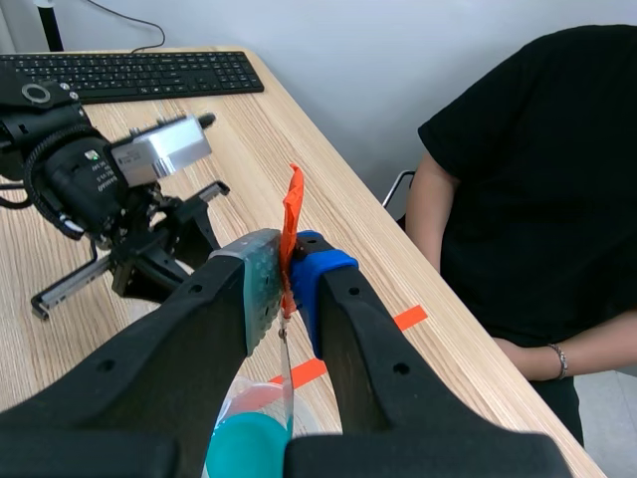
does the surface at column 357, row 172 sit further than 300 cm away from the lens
no
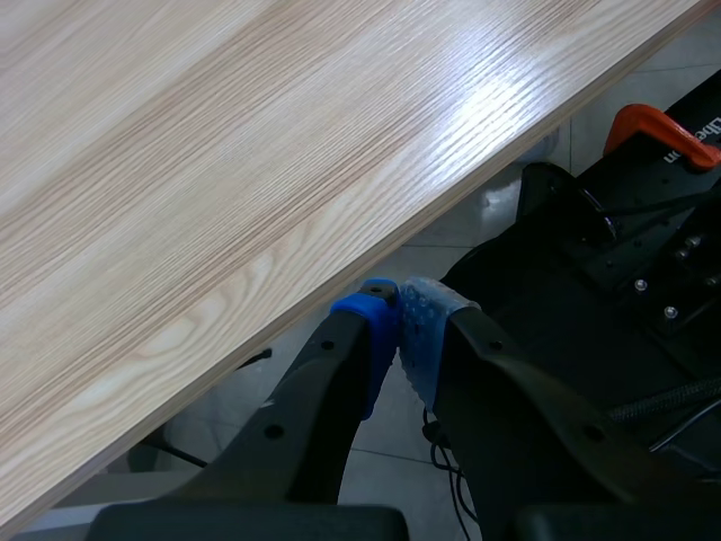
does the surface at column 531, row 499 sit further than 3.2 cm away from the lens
yes
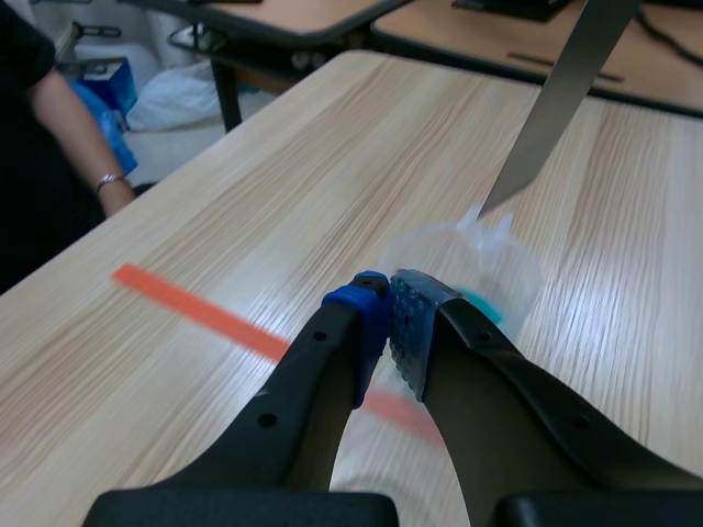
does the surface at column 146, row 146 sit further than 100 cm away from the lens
yes
